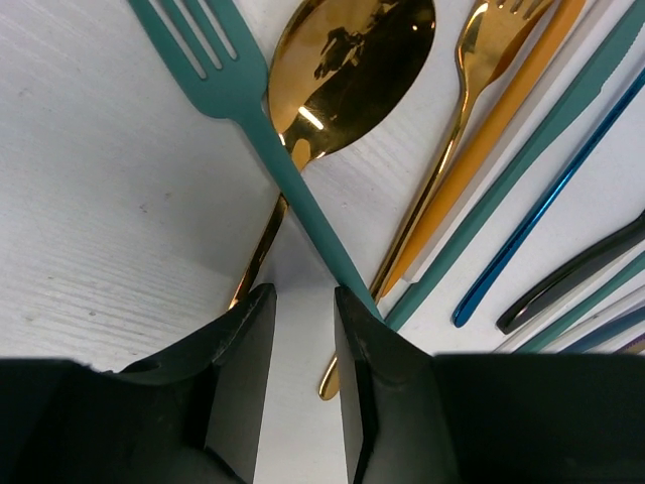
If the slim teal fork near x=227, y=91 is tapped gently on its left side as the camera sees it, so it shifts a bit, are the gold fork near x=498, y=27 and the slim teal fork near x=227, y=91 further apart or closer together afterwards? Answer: closer together
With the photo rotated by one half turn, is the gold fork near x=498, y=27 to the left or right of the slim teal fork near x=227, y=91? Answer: left
